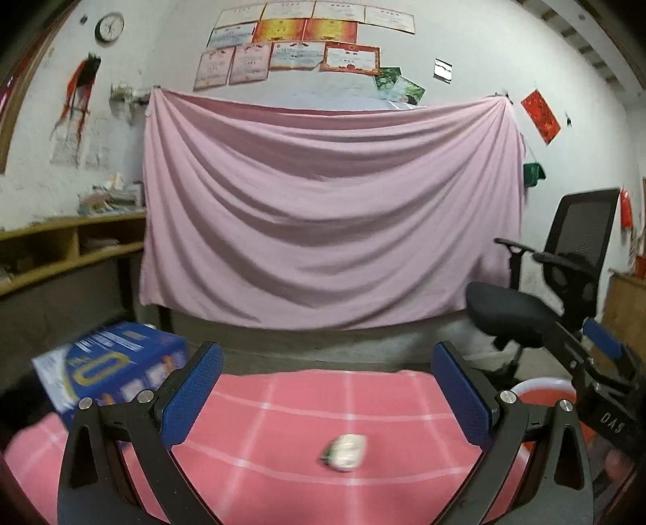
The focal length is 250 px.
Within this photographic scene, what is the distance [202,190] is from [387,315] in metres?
0.969

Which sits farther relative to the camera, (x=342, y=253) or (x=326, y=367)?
(x=326, y=367)

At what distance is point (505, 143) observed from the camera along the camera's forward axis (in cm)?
88.2

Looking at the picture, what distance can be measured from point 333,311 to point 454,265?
587mm

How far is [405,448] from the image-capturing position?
0.694 ft

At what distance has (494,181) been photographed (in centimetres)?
93.2

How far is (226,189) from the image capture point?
917mm

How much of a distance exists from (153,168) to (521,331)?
4.938ft

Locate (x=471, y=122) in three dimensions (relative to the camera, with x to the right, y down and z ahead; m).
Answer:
(0.721, -0.736, 0.893)

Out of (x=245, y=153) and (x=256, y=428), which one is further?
(x=245, y=153)

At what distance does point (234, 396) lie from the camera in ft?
0.920

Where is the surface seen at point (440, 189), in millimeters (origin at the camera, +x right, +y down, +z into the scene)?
(510, -365, 961)

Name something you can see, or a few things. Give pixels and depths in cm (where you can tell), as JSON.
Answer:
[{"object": "blue box", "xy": [107, 370]}, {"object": "pink cloth", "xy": [283, 412], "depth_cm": 26.7}]

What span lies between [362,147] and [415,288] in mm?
641

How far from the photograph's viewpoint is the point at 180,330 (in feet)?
3.788

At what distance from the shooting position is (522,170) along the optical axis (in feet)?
2.917

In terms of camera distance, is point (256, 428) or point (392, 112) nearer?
point (256, 428)

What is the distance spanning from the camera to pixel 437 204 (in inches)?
38.62
